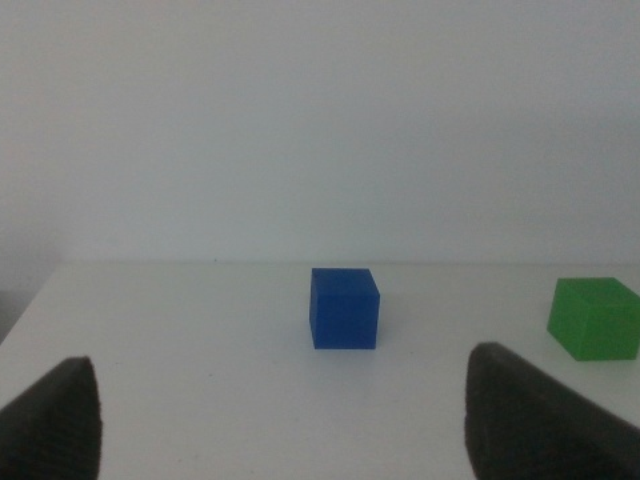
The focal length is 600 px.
Question: how far is the green cube at (596, 320) in front of gripper along the direction its pointing
Give it in centimeters. Number only.
Answer: 31.1

Question: How much does the wrist need to advance for the fingertips to be even with the blue cube at (344, 310) in centimeters? Number only.
Answer: 32.9

Question: Side of the green cube at (596, 320) with respect to the end effector: left or right?
Answer: right

